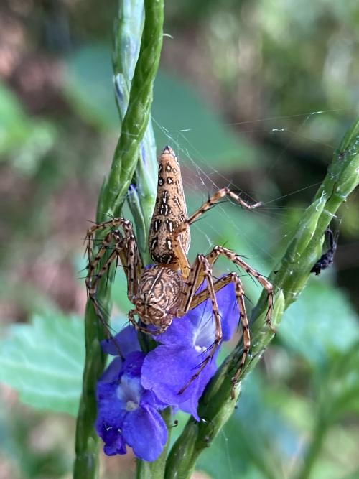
- how wide would u say the lynx spider at (170, 263) is
Use a full sentence.
- The real-world width of the lynx spider at (170, 263) is close to 1.8 centimeters.
